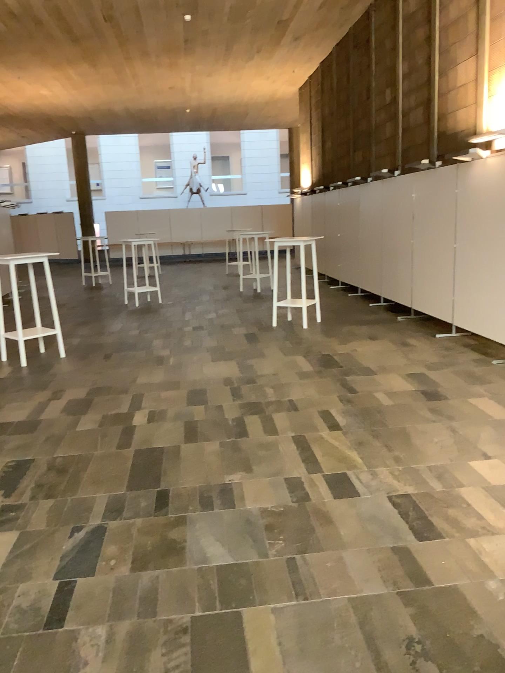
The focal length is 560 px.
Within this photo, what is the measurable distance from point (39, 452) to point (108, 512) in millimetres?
1053

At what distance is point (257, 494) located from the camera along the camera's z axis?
303 cm

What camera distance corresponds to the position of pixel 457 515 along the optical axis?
2727 millimetres

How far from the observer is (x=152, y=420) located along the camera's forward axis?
4180 millimetres

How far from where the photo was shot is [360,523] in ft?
8.85

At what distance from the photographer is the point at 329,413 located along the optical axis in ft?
13.8

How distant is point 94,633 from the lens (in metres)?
2.06

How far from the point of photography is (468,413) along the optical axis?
4047 millimetres

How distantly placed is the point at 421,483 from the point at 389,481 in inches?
6.6

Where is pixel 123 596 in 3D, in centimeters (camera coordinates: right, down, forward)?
(-51, 107, 224)

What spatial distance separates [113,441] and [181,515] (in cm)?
115

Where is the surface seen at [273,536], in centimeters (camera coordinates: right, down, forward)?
(10, 97, 262)

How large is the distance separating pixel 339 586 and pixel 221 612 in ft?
1.59

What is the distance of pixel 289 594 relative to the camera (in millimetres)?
2211

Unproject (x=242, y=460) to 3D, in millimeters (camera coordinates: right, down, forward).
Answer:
(-58, 809, 3459)

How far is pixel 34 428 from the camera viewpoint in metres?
4.12

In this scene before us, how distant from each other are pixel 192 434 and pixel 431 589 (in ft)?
6.74
